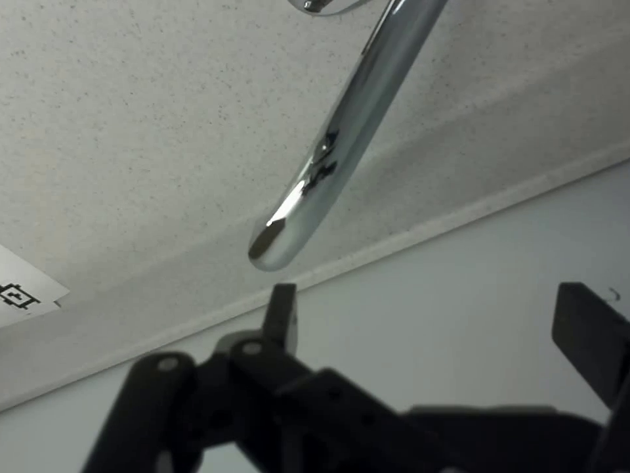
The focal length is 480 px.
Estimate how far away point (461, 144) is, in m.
0.338
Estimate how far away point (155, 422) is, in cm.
9.0
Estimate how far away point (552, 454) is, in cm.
8.5
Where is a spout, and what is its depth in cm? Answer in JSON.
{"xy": [329, 157], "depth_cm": 24.3}
